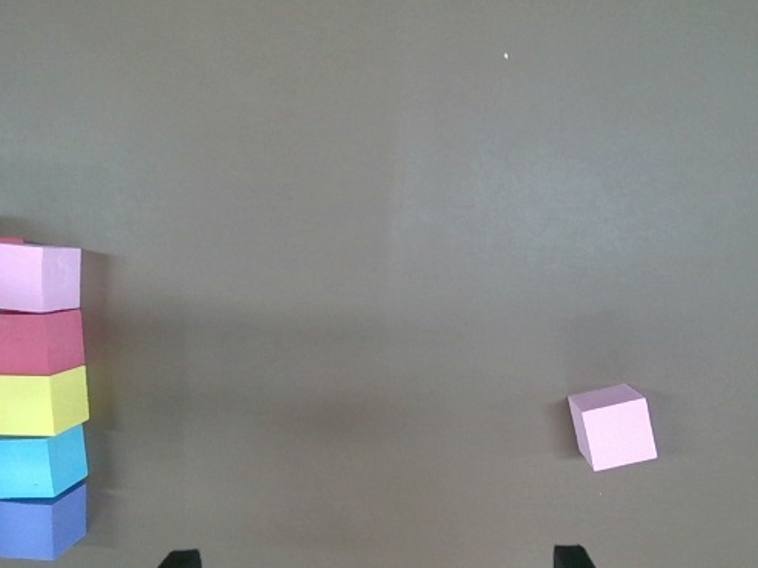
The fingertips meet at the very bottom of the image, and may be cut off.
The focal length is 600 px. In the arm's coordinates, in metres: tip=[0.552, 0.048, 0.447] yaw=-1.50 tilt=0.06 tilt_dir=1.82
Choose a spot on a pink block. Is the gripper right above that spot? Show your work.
Pink block: at (614, 430)
Where the gripper would land: (430, 343)
Gap right in the picture ≈ 0.172 m
Gap up in the picture ≈ -0.075 m
Picture right, in the arm's axes = (cos(yaw), sin(yaw)) = (cos(-1.50), sin(-1.50)) = (0.071, -0.997)
Picture up, in the arm's axes = (-sin(yaw), cos(yaw)) = (0.997, 0.071)
Move = gap right × picture right + gap up × picture up = 0.172 × (0.071, -0.997) + (-0.075) × (0.997, 0.071) = (-0.063, -0.177) m
Target = tip + move = (0.552, 0.048) + (-0.063, -0.177) = (0.489, -0.129) m
Length of the move = √((-0.063)² + (-0.177)²) = 0.188 m
Lined up (within 0.02 m)? 0.188 ≥ 0.02, so no
